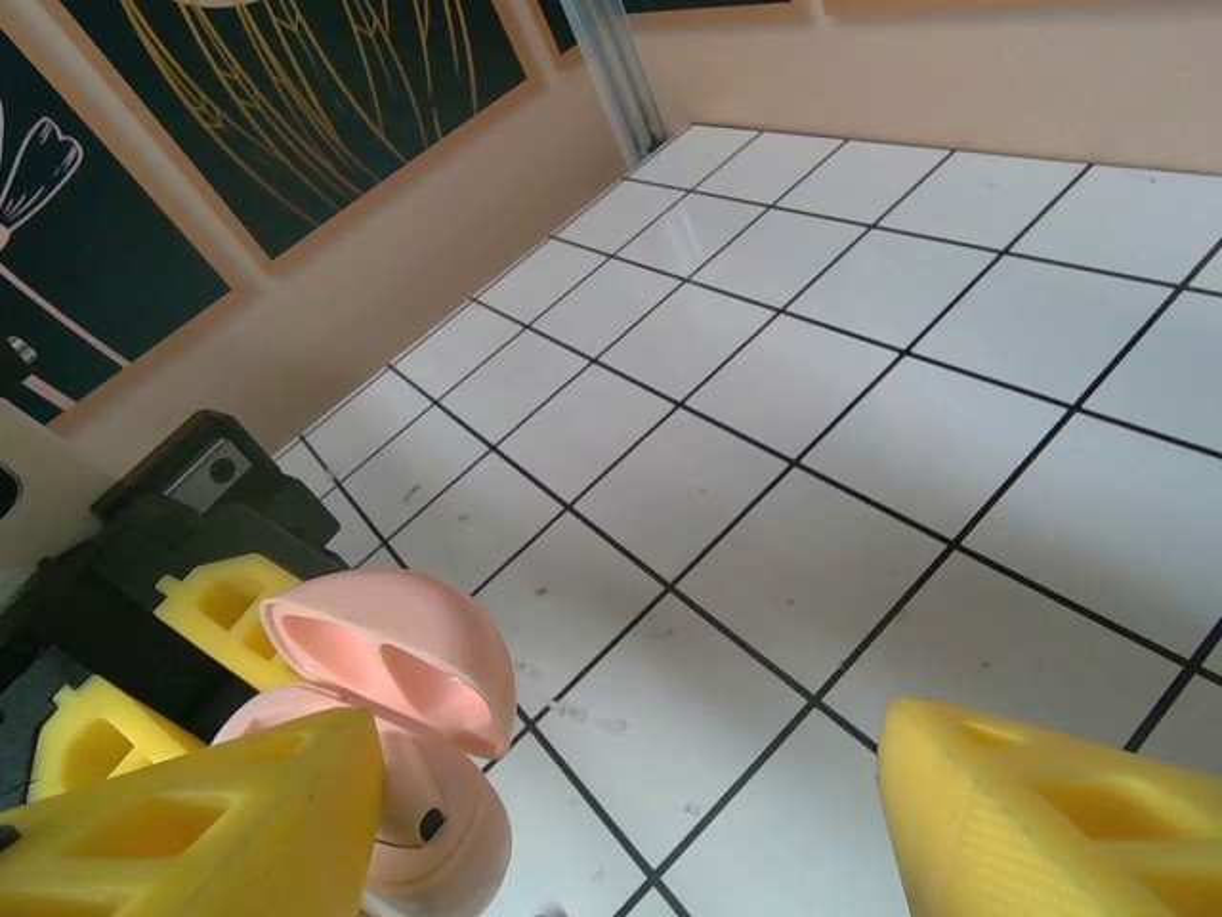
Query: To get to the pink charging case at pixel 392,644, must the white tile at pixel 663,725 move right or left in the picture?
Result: left
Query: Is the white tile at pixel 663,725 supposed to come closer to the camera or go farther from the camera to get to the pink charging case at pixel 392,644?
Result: closer
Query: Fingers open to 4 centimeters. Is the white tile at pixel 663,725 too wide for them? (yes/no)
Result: yes
